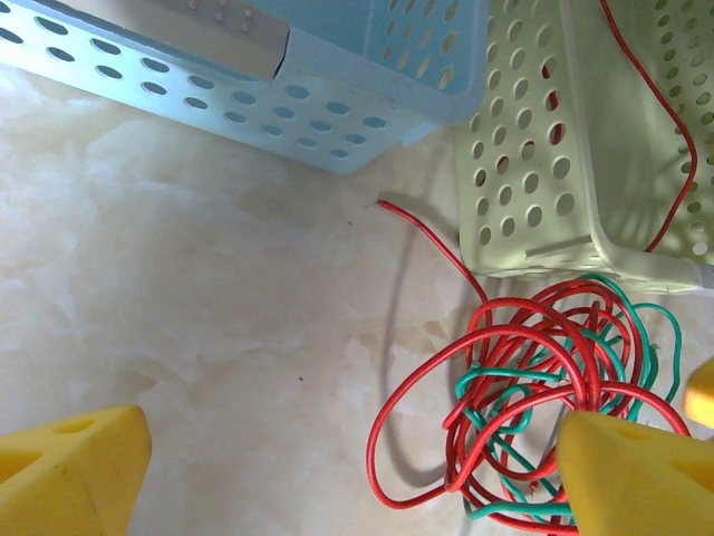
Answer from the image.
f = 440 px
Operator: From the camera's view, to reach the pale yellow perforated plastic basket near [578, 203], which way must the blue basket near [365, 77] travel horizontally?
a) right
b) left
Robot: a) right
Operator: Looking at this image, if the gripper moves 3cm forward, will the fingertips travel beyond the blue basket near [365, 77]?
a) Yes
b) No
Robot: b) No
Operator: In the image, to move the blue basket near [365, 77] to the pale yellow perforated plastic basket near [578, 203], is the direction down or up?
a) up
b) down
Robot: b) down
